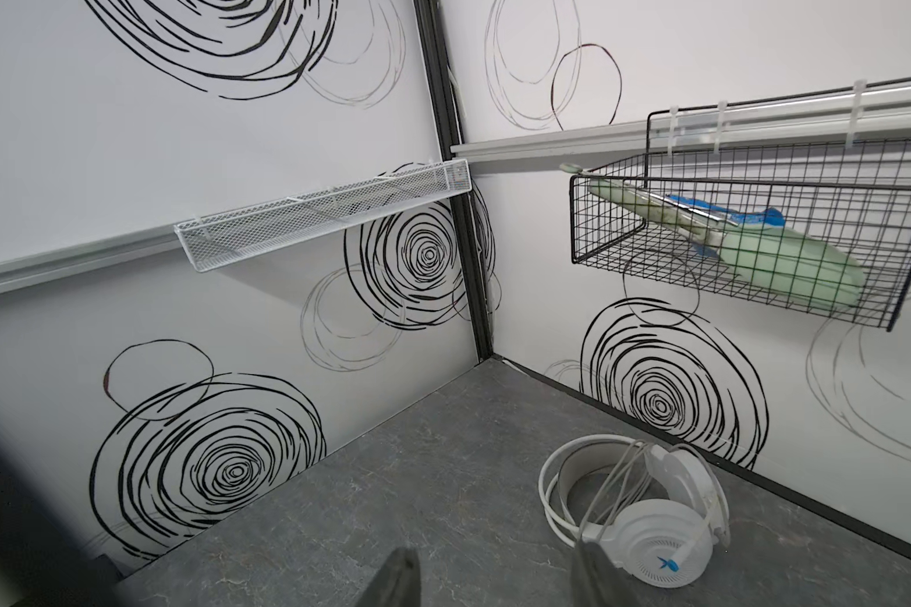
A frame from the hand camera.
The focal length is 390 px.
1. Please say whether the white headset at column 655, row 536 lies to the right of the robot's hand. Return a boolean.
True
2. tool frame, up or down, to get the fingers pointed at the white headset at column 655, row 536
It's down.
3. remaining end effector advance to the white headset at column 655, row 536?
I'd say 20.1 cm.
